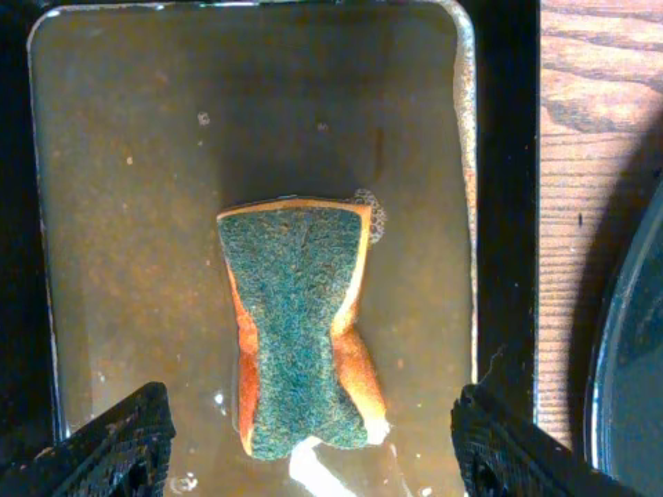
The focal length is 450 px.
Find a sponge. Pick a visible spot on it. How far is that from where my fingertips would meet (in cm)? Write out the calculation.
Where the fingertips would meet: at (308, 408), depth ≈ 9.5 cm
Sponge: at (296, 240), depth ≈ 15.0 cm
Ahead = object depth − fingertip depth = 15.0 − 9.5 = 5.5 cm
Right of the fingertips ≈ -0.5 cm
Down from the fingertips ≈ -3.7 cm
Distance = √(ahead² + right² + down²) = √(5.5² + (-0.5)² + (-3.7)²) = 6.6 cm
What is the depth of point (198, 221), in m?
0.177
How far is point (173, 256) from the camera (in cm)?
17.8
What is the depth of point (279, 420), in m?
0.155
